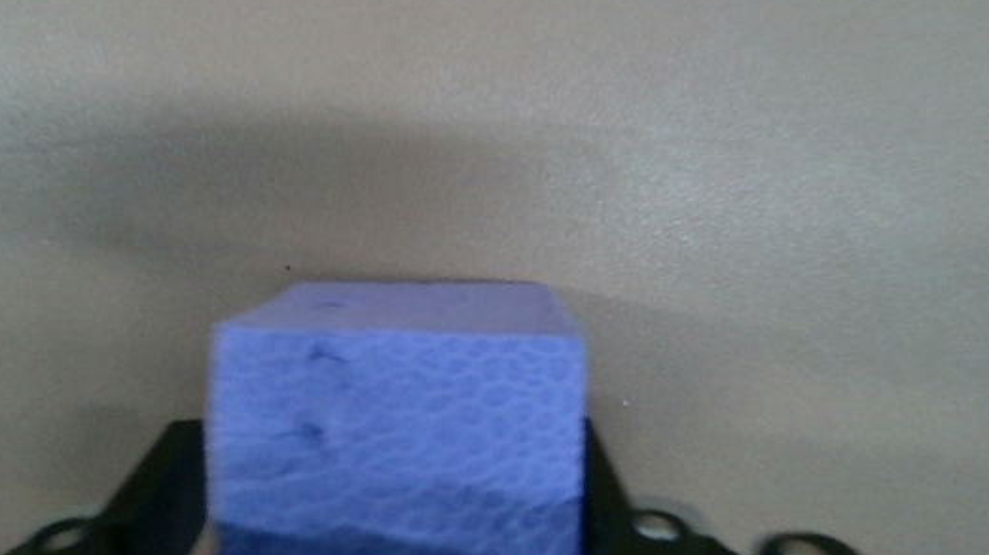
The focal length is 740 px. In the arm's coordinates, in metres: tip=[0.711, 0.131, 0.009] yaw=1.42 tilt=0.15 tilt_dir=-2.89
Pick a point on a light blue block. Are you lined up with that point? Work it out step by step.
Light blue block: at (395, 425)
Where the gripper would land: (382, 440)
Error right in the picture ≈ 0.009 m
Error up in the picture ≈ 0.020 m
Picture right, in the arm's axes = (cos(yaw), sin(yaw)) = (cos(1.42), sin(1.42)) = (0.150, 0.989)
Picture up, in the arm's axes = (-sin(yaw), cos(yaw)) = (-0.989, 0.150)
Move = error right * picture right + error up * picture up = 0.009 * (0.150, 0.989) + 0.020 * (-0.989, 0.150) = (-0.018, 0.012) m
New position = tip + move = (0.711, 0.131) + (-0.018, 0.012) = (0.693, 0.143) m
Distance to move = sqrt((-0.018)^2 + 0.012^2) = 0.022 m
Lined up (within 0.02 m)? 0.022 >= 0.02, so no
